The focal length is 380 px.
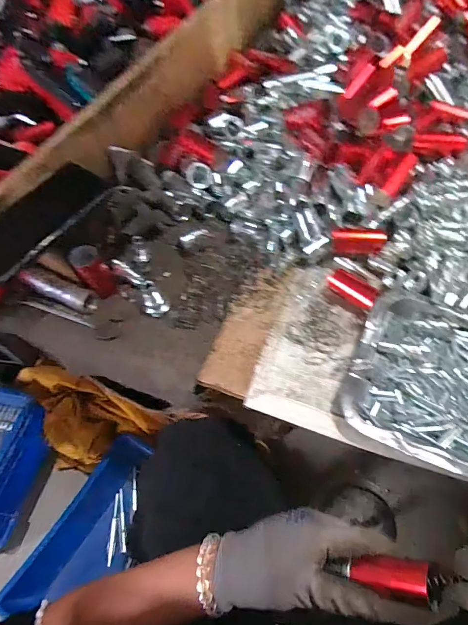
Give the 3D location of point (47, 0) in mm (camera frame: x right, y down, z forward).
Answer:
(-297, -499, 755)

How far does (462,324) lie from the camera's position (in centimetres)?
39.9

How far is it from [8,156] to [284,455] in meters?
0.78

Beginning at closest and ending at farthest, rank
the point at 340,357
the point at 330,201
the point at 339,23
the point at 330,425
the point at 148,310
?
the point at 330,425
the point at 340,357
the point at 148,310
the point at 330,201
the point at 339,23

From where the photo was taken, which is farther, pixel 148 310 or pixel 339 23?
pixel 339 23

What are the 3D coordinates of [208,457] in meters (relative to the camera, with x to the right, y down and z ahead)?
(-0.031, 0.186, 0.459)

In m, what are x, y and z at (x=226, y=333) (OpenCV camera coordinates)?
(-0.007, 0.029, 0.454)

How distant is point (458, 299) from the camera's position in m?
0.40

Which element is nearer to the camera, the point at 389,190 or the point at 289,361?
the point at 289,361

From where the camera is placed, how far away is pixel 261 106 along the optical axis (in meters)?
0.65

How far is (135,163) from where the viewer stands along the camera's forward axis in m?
0.56

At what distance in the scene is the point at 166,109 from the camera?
0.64 m

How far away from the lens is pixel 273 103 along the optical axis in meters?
0.65

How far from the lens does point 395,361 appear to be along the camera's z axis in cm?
38.8

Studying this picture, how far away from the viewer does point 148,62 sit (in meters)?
0.60

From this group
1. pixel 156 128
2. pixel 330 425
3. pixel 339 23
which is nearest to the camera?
pixel 330 425

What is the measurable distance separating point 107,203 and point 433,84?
1.643 feet

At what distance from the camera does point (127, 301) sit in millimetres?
492

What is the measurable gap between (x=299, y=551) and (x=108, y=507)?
740 mm

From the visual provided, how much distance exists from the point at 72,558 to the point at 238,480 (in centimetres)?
58.6

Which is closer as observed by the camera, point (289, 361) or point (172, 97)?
point (289, 361)

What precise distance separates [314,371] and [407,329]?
0.12 metres

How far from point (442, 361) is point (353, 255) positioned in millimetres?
172
